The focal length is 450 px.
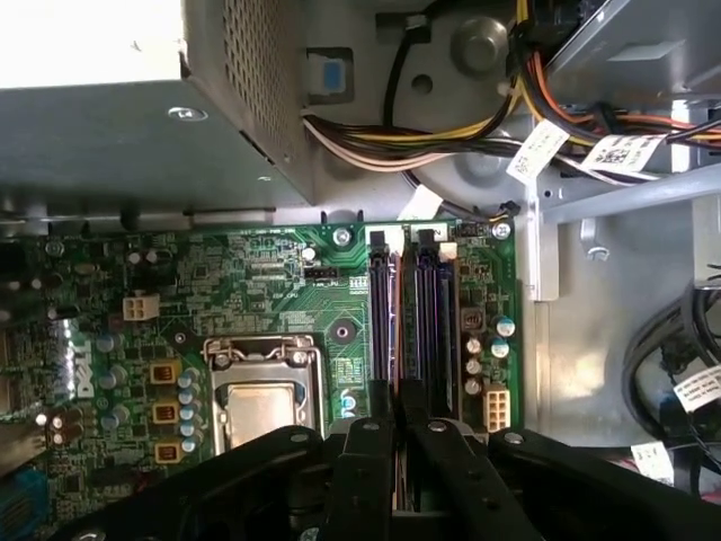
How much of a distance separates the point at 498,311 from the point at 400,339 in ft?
0.156

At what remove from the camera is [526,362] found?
0.216m

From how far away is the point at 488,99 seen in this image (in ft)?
0.691

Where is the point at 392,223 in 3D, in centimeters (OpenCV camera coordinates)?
(1.4, -2.4, 20.6)

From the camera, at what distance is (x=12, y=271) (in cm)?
19.4

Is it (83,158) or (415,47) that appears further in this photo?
(415,47)

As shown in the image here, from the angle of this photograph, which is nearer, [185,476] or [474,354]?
[185,476]

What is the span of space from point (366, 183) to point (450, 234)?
0.046 m

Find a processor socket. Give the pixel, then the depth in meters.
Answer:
[261, 395], 0.201 meters

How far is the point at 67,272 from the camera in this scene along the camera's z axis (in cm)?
20.4

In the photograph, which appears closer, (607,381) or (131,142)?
(131,142)

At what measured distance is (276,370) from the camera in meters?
0.201

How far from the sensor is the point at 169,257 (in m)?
0.204

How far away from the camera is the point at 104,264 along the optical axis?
204 mm

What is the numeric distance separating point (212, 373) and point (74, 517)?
9.9 centimetres

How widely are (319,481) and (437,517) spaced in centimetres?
3.6

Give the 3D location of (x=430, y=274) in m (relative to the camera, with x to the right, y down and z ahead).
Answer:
(0.030, 0.000, 0.191)

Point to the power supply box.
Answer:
(114, 125)

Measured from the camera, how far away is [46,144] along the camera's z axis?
88mm
